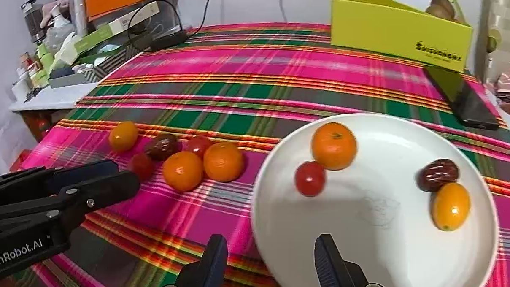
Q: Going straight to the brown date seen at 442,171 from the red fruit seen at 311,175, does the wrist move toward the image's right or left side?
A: Right
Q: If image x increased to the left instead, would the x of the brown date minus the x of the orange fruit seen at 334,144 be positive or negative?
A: Negative
